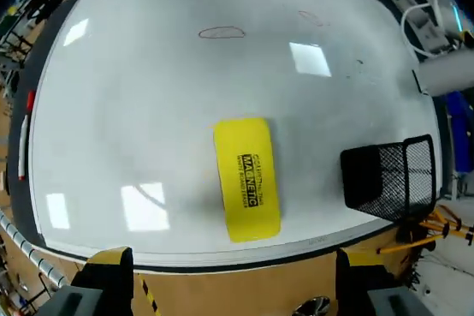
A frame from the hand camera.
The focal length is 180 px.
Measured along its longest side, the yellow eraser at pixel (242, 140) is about 4.3 in.
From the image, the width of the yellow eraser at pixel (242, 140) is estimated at 1.9 in.
